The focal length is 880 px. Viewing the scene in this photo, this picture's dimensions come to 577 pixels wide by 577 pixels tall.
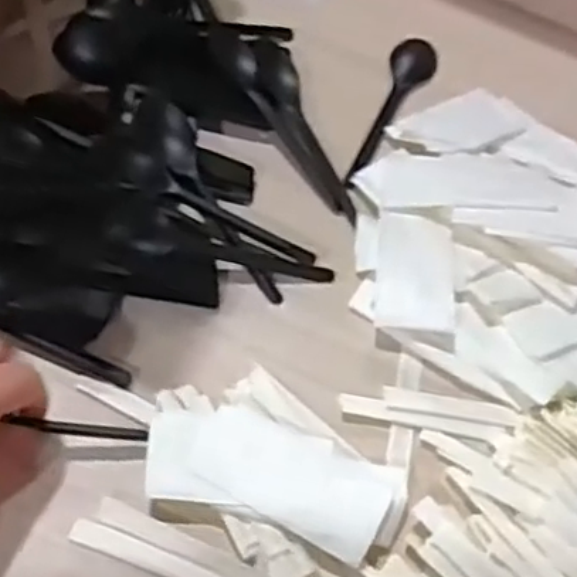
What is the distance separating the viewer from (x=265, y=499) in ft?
1.438

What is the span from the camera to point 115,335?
1.574ft

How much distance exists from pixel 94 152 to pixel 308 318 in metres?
0.155

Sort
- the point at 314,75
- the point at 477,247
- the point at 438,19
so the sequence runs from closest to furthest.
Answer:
the point at 477,247
the point at 314,75
the point at 438,19

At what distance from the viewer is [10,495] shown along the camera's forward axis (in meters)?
0.422

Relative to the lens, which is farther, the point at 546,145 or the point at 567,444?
the point at 546,145

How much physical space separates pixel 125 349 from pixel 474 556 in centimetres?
20.8

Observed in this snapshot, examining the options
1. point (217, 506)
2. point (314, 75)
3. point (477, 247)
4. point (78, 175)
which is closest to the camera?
point (217, 506)

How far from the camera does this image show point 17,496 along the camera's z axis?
424 millimetres

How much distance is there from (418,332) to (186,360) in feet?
0.432

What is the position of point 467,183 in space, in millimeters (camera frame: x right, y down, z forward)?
(105, -62, 544)

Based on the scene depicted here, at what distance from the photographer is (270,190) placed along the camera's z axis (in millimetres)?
545

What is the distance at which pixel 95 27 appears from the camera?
55.3 cm

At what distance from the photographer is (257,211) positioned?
534mm

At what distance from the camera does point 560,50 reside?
26.59 inches

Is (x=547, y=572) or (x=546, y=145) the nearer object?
(x=547, y=572)

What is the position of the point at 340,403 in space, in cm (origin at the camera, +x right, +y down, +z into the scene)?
(2.8, 6.2, 48.4)

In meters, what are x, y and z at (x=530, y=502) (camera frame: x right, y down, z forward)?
(0.123, 0.110, 0.467)

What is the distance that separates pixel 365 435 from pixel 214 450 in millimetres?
85

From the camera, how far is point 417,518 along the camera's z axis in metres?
0.455

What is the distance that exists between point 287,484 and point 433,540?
0.256ft

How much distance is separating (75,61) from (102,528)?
288 millimetres
